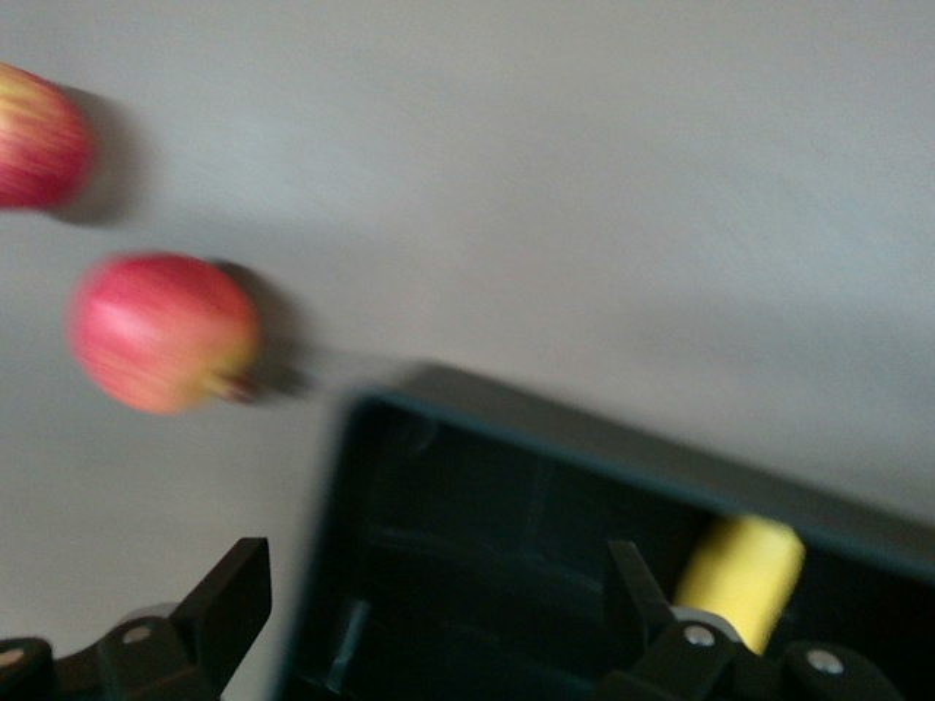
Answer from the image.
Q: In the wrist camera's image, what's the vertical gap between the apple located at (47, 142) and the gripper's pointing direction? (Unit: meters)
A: up: 0.154
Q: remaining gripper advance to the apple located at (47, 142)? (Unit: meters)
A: 0.115
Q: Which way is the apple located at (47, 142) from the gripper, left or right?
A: left
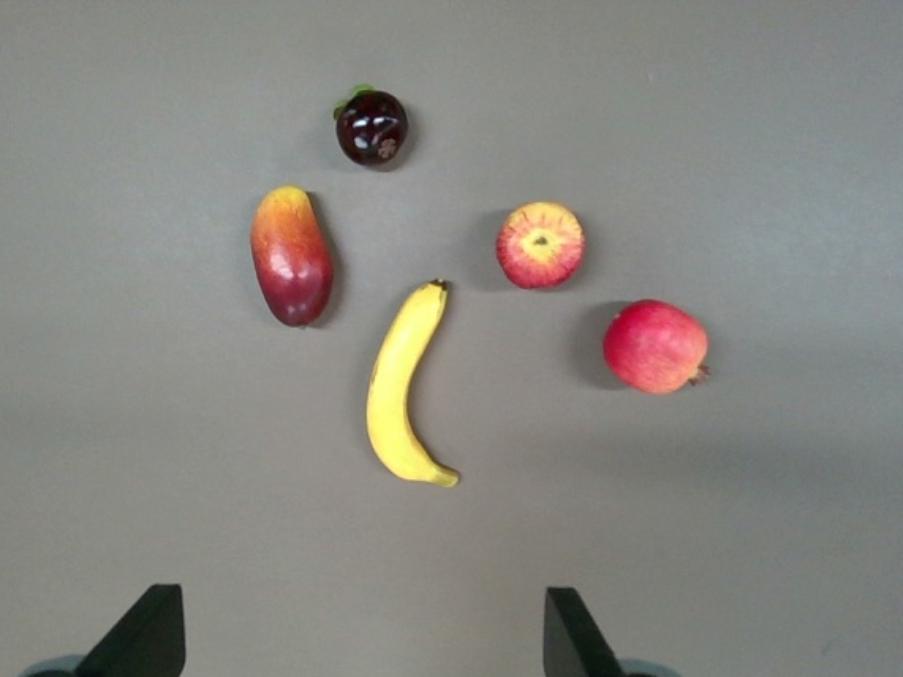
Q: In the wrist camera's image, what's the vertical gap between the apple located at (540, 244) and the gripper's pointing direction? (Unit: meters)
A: up: 0.146
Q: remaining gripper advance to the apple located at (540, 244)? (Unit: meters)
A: 0.338
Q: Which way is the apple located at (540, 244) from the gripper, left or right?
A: right
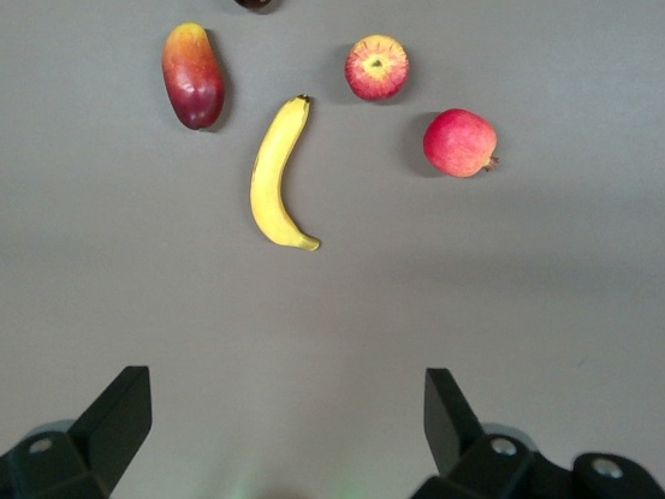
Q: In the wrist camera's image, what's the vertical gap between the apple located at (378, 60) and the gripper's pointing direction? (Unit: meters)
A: up: 0.200
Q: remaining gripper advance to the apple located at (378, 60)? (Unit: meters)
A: 0.359
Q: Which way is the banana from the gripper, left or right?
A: left
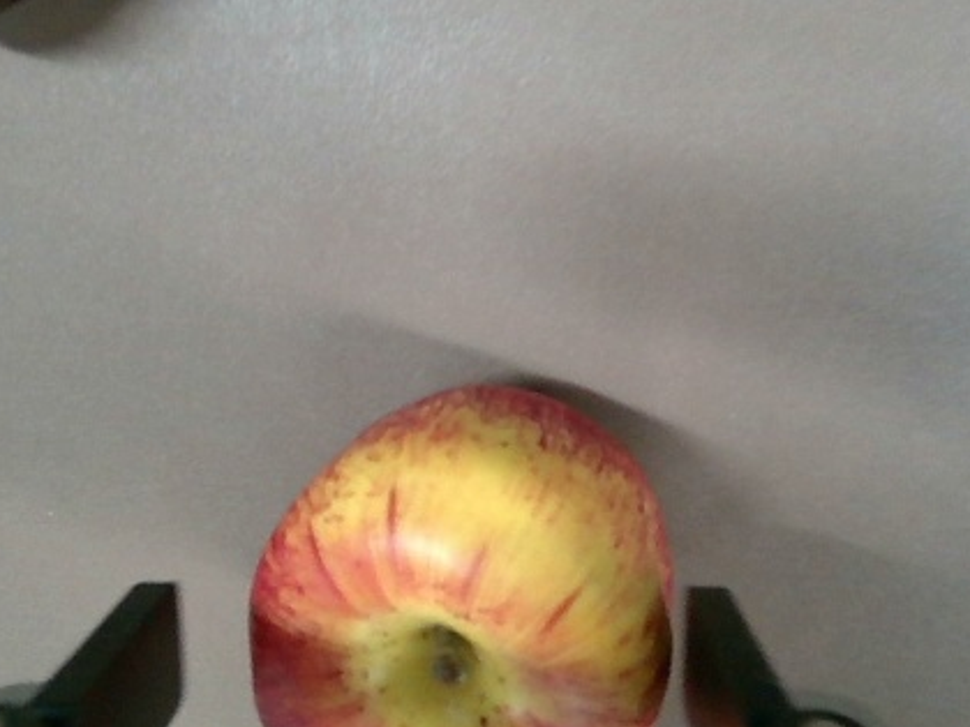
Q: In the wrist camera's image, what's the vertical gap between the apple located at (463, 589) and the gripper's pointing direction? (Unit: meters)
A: up: 0.021
